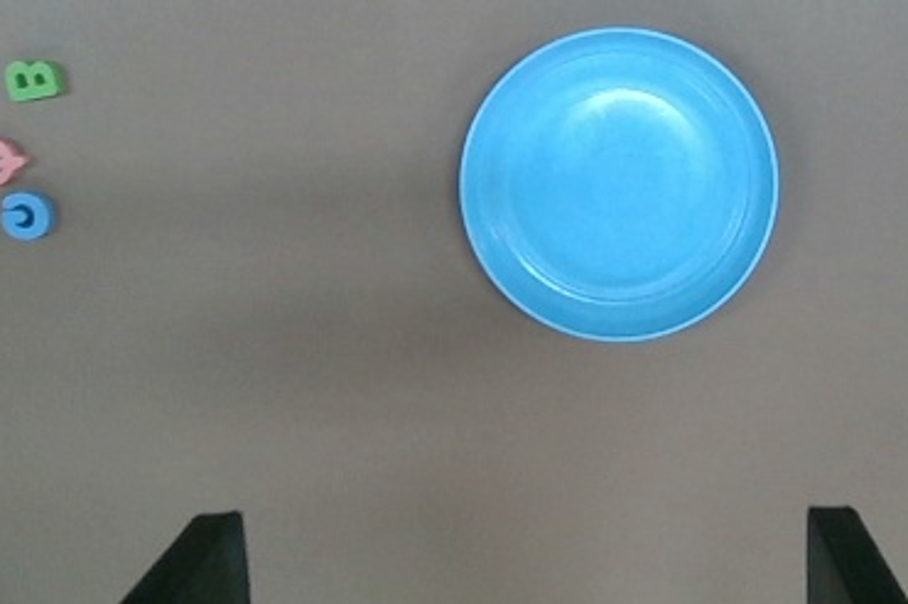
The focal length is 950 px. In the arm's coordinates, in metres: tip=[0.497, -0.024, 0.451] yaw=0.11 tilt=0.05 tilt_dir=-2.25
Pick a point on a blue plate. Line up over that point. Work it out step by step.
Blue plate: at (619, 175)
Going straight down, the gripper lands at: (591, 166)
Error right in the image ≈ 0.017 m
Error up in the image ≈ -0.007 m
Image right, in the arm's axes = (cos(yaw), sin(yaw)) = (cos(0.11), sin(0.11)) = (0.994, 0.110)
Image up, in the arm's axes = (-sin(yaw), cos(yaw)) = (-0.110, 0.994)
Move = error right · image right + error up · image up = 0.017 · (0.994, 0.110) + (-0.007) · (-0.110, 0.994) = (0.018, -0.005) m
New position = tip + move = (0.497, -0.024) + (0.018, -0.005) = (0.515, -0.029) m
Length of the move = √(0.018² + (-0.005)²) = 0.019 m
Lined up already (within 0.02 m)? 0.019 < 0.02, so yes
